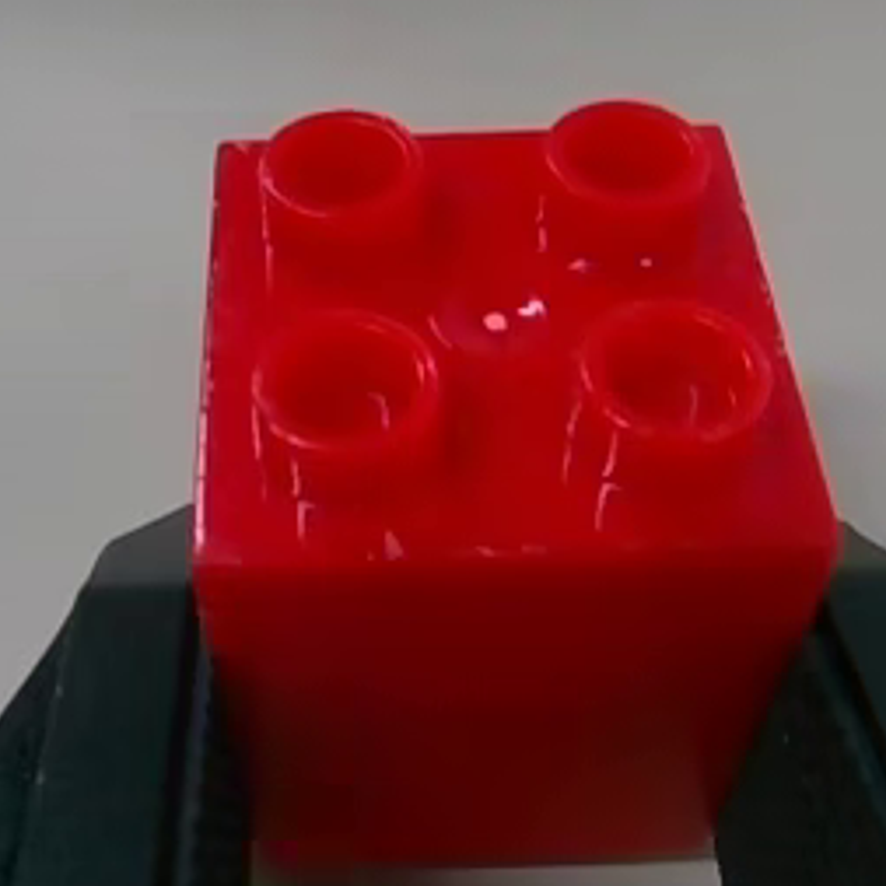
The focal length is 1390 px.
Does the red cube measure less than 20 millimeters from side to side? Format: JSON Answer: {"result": false}
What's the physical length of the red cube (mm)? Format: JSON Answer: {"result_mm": 44}
